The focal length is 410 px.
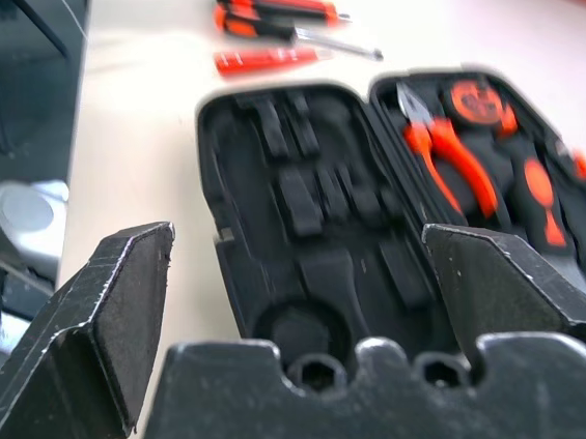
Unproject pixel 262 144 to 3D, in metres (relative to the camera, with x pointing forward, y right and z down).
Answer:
(0.330, -0.024, -0.061)

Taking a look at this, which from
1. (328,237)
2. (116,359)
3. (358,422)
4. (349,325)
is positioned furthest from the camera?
(328,237)

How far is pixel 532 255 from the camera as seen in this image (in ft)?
0.24

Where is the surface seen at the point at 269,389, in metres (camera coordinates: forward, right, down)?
(0.045, -0.003, 0.019)

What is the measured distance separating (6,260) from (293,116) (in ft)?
1.14

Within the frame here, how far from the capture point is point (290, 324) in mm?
244

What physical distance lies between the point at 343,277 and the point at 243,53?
25.5 centimetres

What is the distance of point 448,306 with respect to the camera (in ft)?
0.31

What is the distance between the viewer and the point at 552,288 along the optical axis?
65mm

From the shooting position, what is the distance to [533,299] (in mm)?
65

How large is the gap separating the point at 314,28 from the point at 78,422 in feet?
1.55

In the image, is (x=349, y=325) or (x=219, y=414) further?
(x=349, y=325)

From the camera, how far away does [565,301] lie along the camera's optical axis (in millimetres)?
62

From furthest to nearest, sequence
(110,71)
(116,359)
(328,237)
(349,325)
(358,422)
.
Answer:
1. (110,71)
2. (328,237)
3. (349,325)
4. (116,359)
5. (358,422)

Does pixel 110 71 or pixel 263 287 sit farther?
pixel 110 71

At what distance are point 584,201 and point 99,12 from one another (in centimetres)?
49.2

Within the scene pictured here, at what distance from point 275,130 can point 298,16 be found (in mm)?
202

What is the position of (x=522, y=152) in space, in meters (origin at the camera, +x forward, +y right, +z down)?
(0.333, 0.181, -0.053)

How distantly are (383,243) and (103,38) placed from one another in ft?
1.15

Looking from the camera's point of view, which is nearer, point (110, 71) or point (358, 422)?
point (358, 422)

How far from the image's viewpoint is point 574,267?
0.28 metres

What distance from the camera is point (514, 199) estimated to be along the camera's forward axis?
307 mm

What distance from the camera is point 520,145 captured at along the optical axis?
1.112ft
